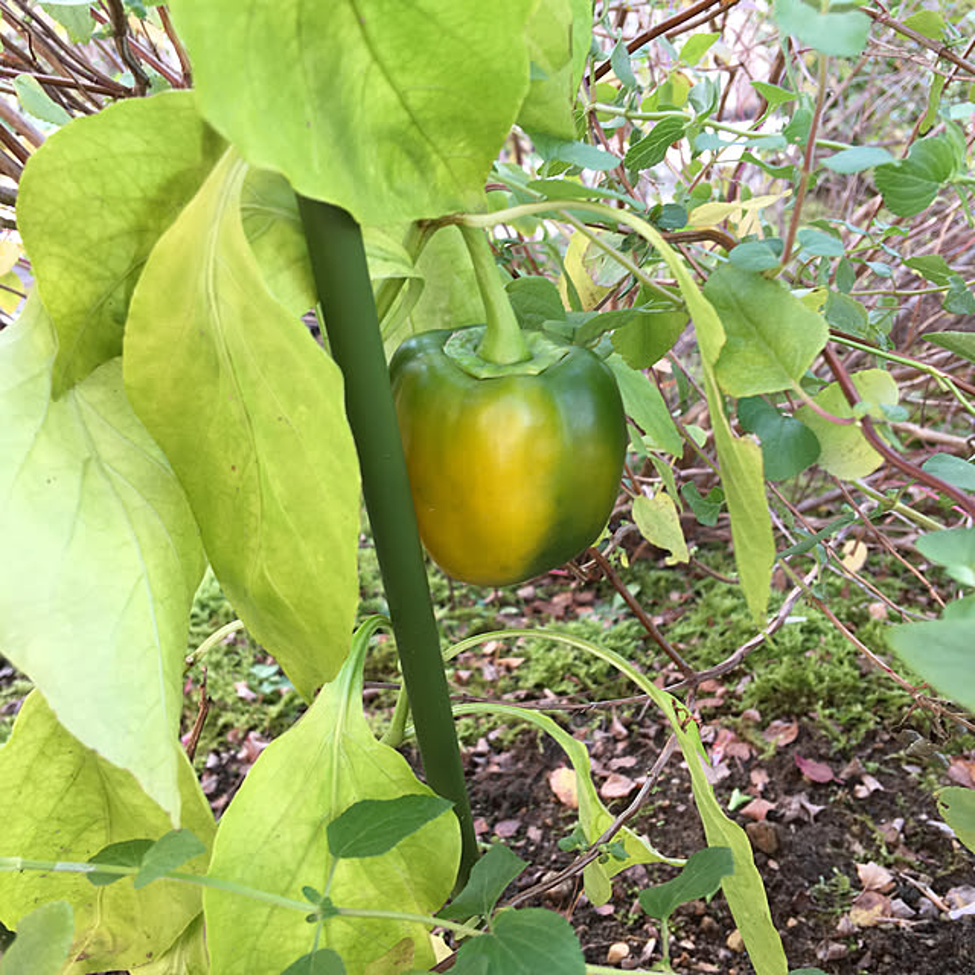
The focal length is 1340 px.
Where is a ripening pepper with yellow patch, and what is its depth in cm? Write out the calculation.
Pixel: (506, 445)
Endpoints: (466, 235), (533, 576)
Apparent span = sqrt((533 - 466)^2 + (576 - 235)^2) = 348 px
Actual span ≈ 10.5 cm
Depth = focal length * actual span / apparent span = 1340 * 10.5 / 348 = 40.4 cm
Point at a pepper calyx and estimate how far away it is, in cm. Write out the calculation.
Pixel: (495, 370)
Endpoints: (444, 352), (564, 357)
Apparent span = sqrt((564 - 444)^2 + (357 - 352)^2) = 120 px
Actual span ≈ 3.7 cm
Depth = focal length * actual span / apparent span = 1340 * 3.7 / 120 = 41.3 cm
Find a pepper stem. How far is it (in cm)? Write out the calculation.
Pixel: (495, 305)
Endpoints: (473, 227), (511, 364)
Apparent span = sqrt((511 - 473)^2 + (364 - 227)^2) = 142 px
Actual span ≈ 4.3 cm
Depth = focal length * actual span / apparent span = 1340 * 4.3 / 142 = 40.6 cm
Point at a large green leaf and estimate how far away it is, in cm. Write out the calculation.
Pixel: (249, 431)
Endpoints: (185, 212), (326, 678)
Apparent span = sqrt((326 - 185)^2 + (678 - 212)^2) = 487 px
Actual span ≈ 12.6 cm
Depth = focal length * actual span / apparent span = 1340 * 12.6 / 487 = 34.7 cm
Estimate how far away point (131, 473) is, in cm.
37.3
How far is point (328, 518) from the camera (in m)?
0.34
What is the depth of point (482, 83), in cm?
31.7
